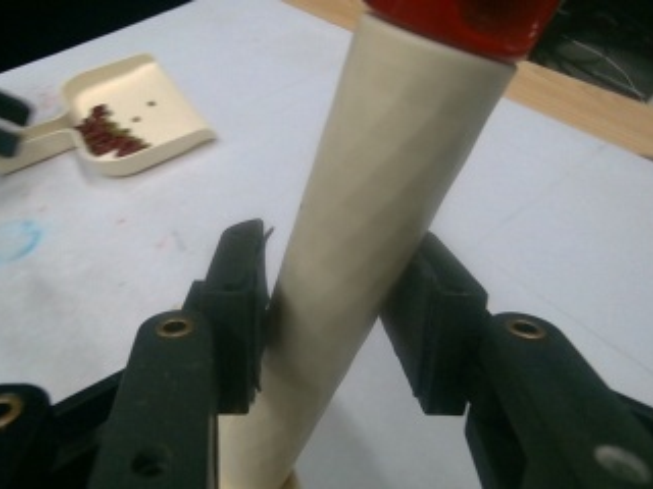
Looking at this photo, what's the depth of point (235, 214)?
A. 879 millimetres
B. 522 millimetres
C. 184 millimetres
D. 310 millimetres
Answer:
D
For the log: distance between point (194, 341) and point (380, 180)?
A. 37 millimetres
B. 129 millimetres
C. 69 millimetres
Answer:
A
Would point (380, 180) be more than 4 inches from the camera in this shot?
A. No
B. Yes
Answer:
A
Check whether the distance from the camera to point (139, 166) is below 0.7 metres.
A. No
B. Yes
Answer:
B
